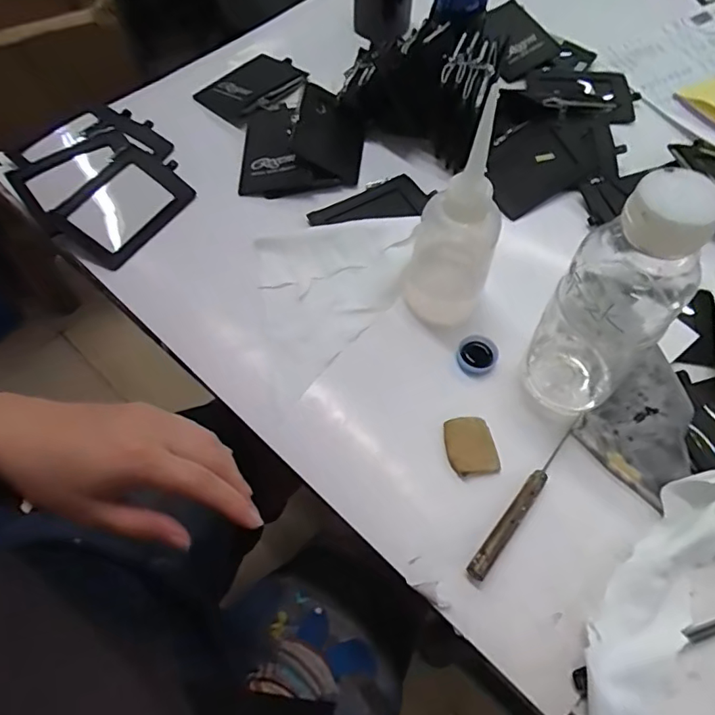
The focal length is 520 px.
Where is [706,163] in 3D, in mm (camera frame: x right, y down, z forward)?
(340, -188, 507)

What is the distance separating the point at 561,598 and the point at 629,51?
0.639 m

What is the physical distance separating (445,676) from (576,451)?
769 mm

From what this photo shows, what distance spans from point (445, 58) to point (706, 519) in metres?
0.436

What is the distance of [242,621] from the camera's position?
465 millimetres

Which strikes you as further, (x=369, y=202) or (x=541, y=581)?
(x=369, y=202)

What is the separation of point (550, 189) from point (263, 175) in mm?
276

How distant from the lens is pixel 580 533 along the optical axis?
1.128ft

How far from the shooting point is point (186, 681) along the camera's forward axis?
0.354 m

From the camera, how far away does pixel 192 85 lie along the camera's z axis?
0.592 metres

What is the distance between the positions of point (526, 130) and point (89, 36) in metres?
0.740

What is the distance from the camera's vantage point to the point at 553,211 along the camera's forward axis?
502mm

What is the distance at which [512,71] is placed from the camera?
59.8cm

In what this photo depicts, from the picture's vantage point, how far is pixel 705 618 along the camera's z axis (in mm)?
322

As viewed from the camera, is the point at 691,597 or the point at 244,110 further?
the point at 244,110

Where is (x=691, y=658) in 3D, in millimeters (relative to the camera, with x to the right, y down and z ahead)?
(200, 180, 313)

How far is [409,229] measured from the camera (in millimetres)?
462

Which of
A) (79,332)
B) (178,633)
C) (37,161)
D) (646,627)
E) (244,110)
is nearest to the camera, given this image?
(646,627)

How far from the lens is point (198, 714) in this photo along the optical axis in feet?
1.147

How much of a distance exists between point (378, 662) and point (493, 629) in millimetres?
139

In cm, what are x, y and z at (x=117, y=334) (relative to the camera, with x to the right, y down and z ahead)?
(-60.2, -5.9, 131.2)

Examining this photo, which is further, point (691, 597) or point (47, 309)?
point (47, 309)

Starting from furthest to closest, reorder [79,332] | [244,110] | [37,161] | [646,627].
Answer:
1. [79,332]
2. [244,110]
3. [37,161]
4. [646,627]
